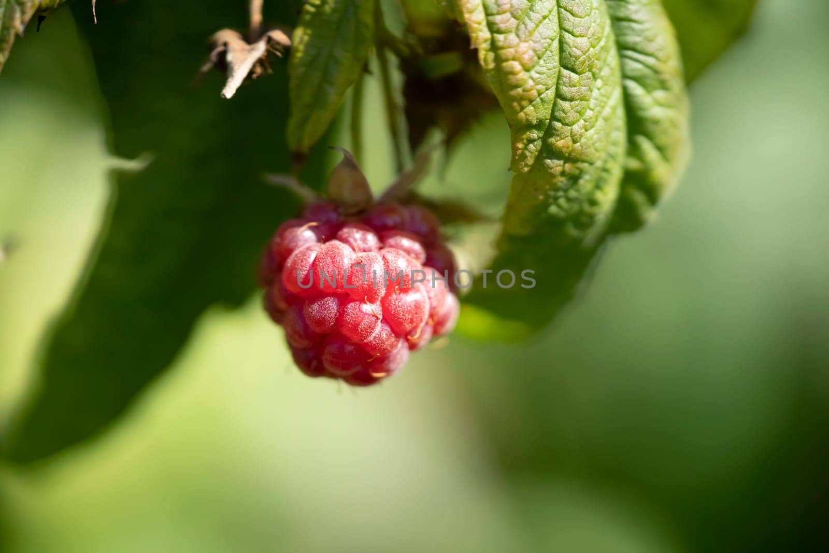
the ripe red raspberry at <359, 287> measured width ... 0.018 m
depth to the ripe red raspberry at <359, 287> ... 0.100 m
